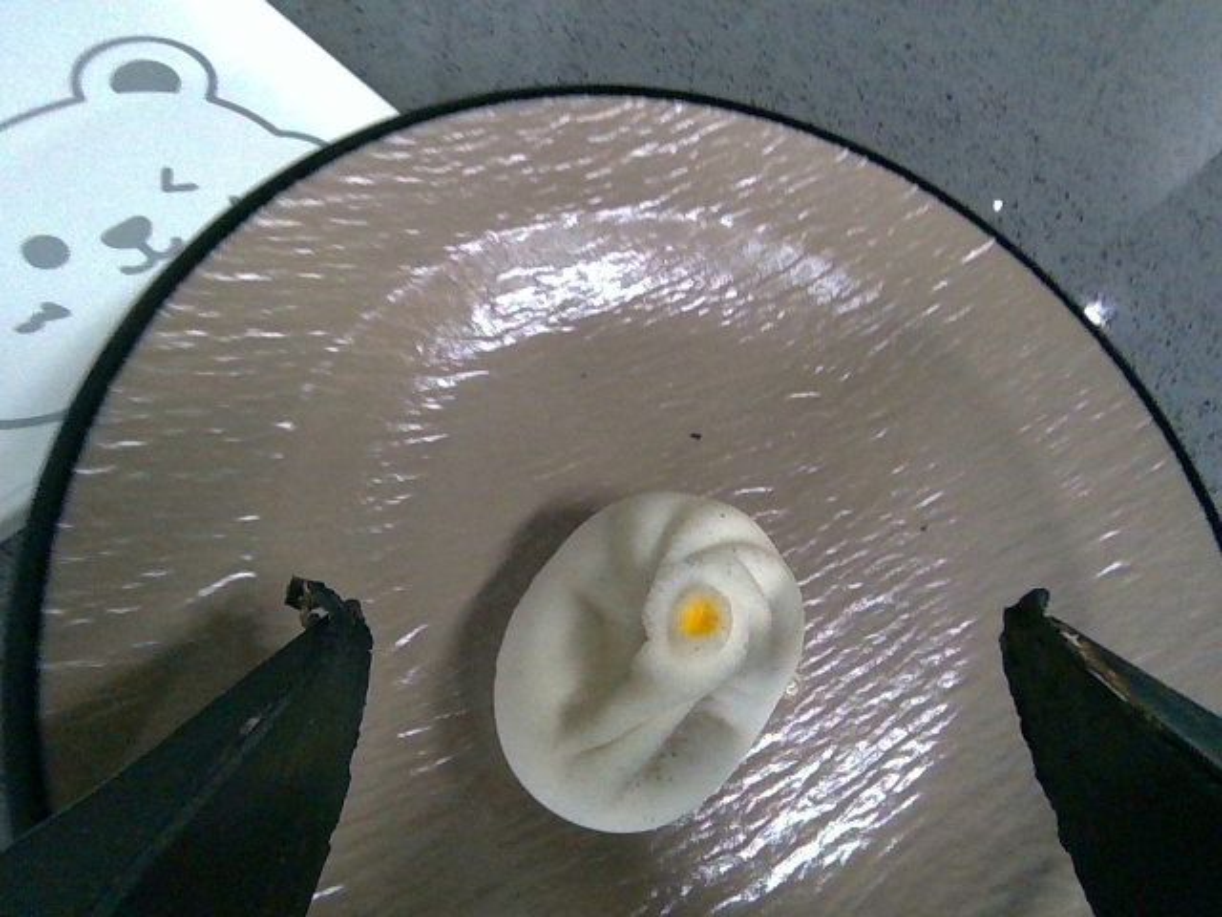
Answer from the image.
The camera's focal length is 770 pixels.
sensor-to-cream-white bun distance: 11.0 centimeters
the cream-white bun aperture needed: 4.4 centimeters
